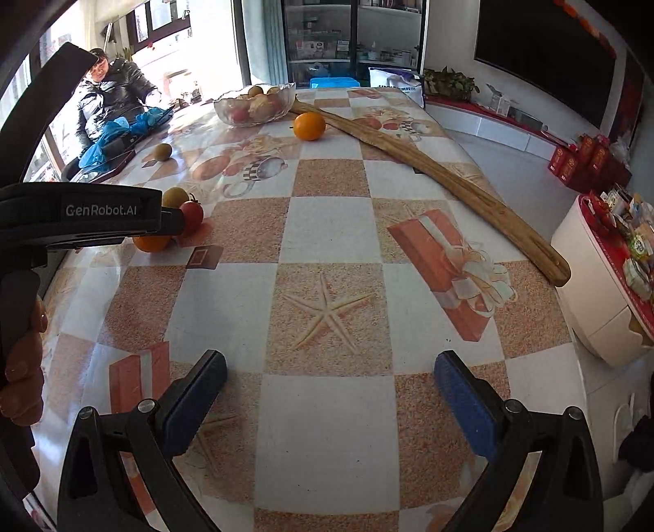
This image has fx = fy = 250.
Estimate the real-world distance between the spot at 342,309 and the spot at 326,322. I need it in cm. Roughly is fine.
Approx. 1 centimetre.

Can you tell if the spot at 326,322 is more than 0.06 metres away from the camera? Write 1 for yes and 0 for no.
1

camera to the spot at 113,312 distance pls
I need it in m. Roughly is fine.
Approx. 0.13 metres.

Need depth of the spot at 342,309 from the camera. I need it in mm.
Approx. 131 millimetres.

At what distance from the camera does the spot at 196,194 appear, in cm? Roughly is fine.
Approx. 20 centimetres.

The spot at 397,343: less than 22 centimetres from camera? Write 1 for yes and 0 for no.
1

